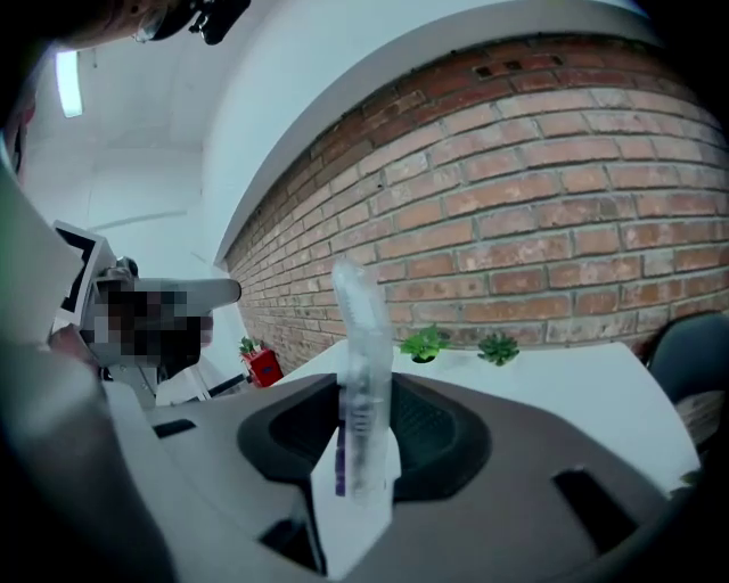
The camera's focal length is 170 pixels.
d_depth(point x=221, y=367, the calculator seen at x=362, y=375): 57 inches
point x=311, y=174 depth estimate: 21 inches
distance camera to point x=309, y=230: 24 inches
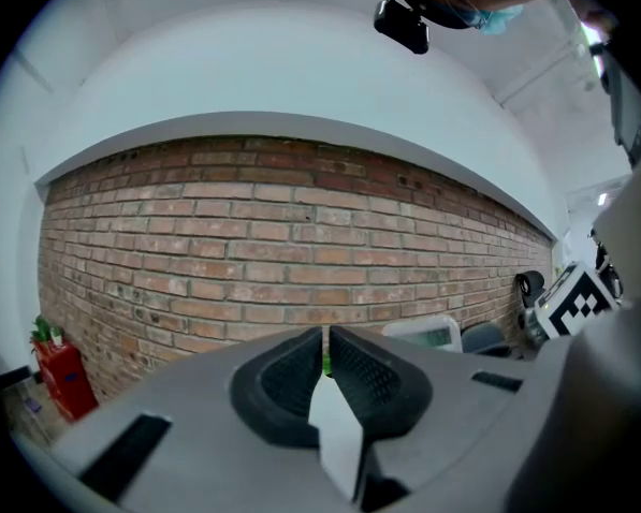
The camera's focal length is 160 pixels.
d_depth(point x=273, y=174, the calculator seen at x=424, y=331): 11 inches
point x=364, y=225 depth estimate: 19 inches
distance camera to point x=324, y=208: 18 inches
